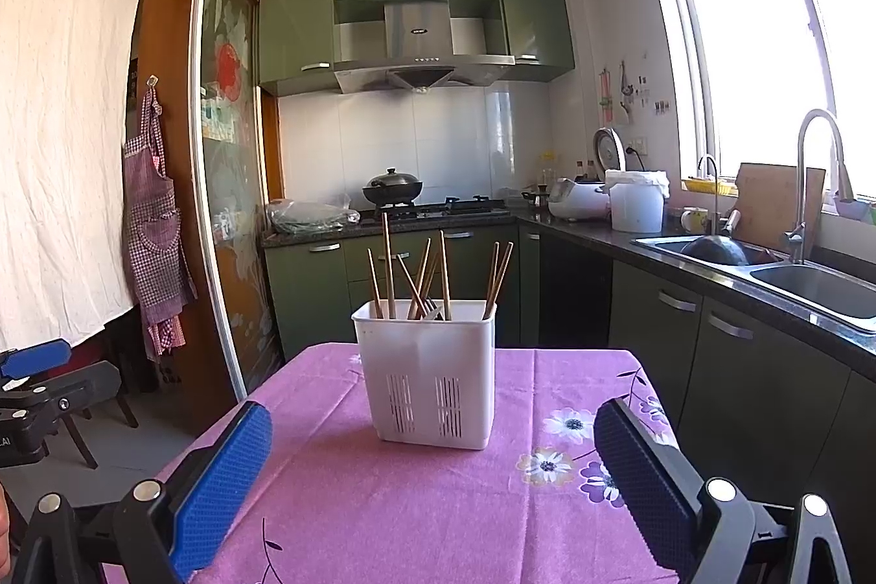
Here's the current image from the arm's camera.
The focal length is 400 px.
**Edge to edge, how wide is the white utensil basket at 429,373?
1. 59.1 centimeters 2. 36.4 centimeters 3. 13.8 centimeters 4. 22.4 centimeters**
3

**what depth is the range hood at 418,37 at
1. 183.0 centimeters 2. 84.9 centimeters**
1

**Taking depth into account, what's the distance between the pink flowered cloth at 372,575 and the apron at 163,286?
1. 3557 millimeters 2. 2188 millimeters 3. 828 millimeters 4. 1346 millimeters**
4

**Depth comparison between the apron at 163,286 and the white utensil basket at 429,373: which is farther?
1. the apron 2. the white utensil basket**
1

